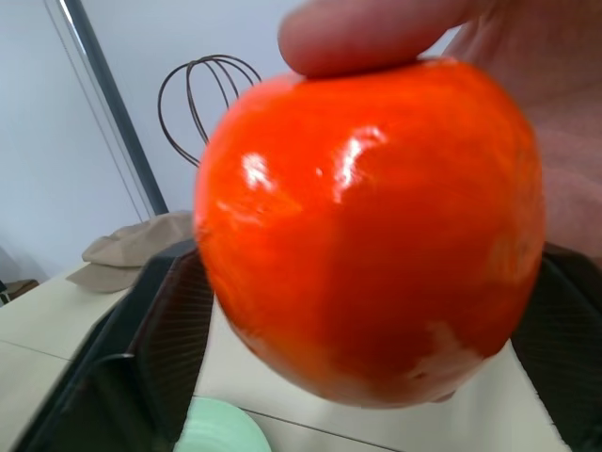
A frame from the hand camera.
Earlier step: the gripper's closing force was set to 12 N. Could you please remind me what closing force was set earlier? The closing force was set to 12 N.
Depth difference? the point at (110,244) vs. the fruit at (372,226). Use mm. 528 millimetres
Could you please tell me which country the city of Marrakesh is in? Morocco
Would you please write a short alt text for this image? A hand holding a glossy red-orange round object up to a wrist camera.
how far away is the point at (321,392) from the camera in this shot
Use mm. 70 millimetres
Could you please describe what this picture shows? A hand holds a shiny, round, red-orange object that looks like a fruit close to the camera, with dark gripper fingers on either side and a pale green dish, a beige cap and some thin wire loops behind it.
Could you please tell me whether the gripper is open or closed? The gripper looks open, with its dark fingers spread apart.
